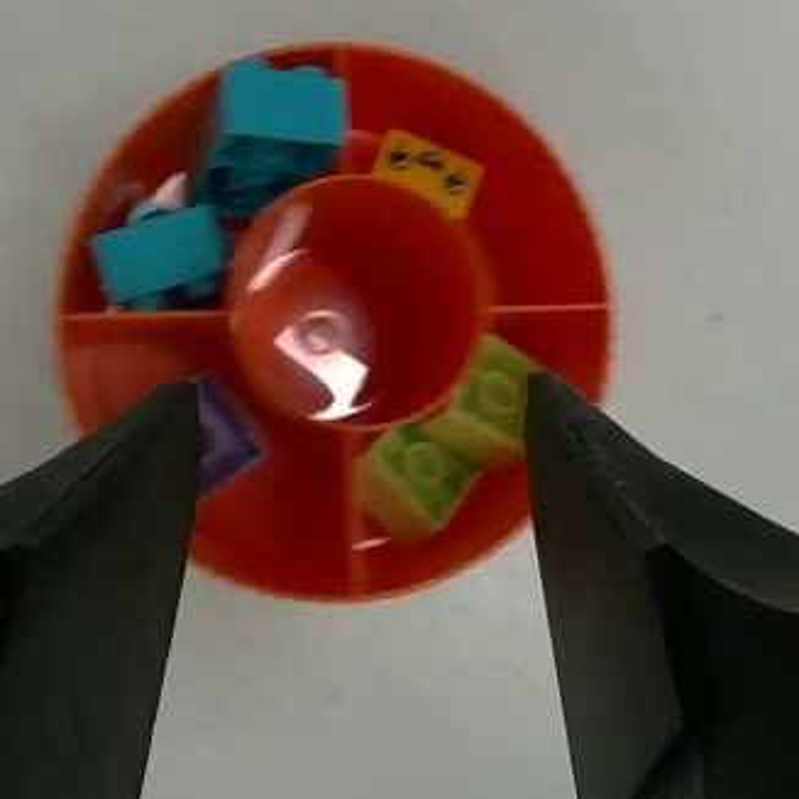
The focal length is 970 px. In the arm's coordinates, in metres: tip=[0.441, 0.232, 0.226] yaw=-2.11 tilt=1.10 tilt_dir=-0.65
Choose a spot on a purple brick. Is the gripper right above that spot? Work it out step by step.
Purple brick: pixel (230, 443)
Spot straight below the gripper: (300, 428)
Error right in the picture ≈ -0.015 m
Error up in the picture ≈ -0.002 m
Picture right, in the arm's axes = (cos(yaw), sin(yaw)) = (cos(-2.11), sin(-2.11)) = (-0.513, -0.858)
Picture up, in the arm's axes = (-sin(yaw), cos(yaw)) = (0.858, -0.513)
Move = error right * picture right + error up * picture up = -0.015 * (-0.513, -0.858) + (-0.002) * (0.858, -0.513) = (0.006, 0.014) m
Goal = tip + move = (0.441, 0.232) + (0.006, 0.014) = (0.447, 0.246) m
Distance to move = sqrt(0.006^2 + 0.014^2) = 0.015 m
Lined up (within 0.02 m)? 0.015 < 0.02, so yes
